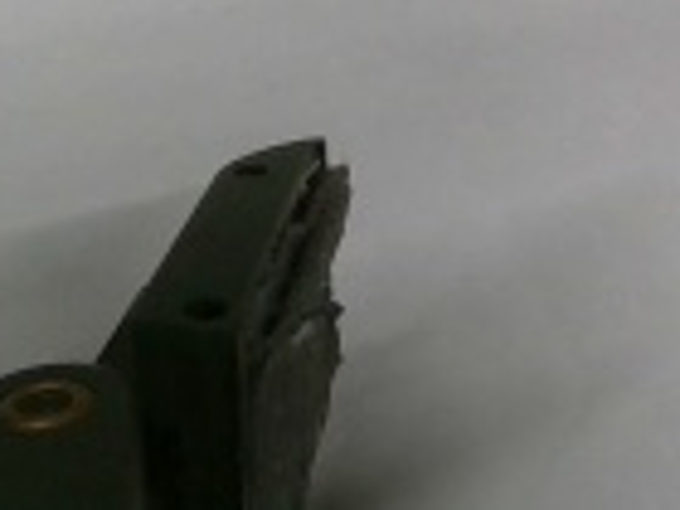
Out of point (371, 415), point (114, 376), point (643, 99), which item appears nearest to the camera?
point (114, 376)

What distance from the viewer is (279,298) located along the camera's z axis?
0.081 m

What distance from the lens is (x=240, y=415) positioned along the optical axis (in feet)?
0.236

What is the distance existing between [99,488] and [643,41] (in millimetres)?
125

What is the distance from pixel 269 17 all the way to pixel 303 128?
1.8 centimetres

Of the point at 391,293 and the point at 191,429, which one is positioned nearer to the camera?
the point at 191,429

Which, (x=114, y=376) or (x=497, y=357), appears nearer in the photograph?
(x=114, y=376)

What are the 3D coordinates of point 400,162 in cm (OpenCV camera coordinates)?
(0.9, -1.3, 14.3)

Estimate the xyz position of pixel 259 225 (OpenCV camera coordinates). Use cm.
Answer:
(-0.6, -0.2, 8.3)

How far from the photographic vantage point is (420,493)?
0.416 feet

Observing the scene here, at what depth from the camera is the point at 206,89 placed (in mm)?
142

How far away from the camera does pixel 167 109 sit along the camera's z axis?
13.9cm

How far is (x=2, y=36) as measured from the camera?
0.138m

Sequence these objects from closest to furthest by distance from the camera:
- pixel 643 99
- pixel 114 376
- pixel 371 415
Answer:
1. pixel 114 376
2. pixel 371 415
3. pixel 643 99

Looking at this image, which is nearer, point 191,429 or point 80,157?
point 191,429

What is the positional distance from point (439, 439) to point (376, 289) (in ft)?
0.067

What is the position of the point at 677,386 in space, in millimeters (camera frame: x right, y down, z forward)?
(46, 18, 139)

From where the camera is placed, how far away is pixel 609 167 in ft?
0.495

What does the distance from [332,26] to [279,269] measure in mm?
76

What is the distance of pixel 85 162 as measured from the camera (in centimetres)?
13.4

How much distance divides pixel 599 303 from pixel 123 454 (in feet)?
0.295

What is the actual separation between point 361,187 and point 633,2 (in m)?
0.059

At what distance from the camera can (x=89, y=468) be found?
0.065 meters
